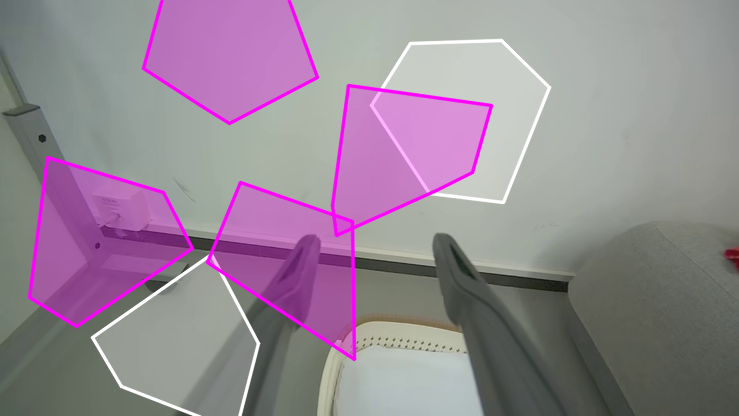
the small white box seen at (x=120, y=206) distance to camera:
61.2 cm
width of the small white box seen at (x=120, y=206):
10.2 cm
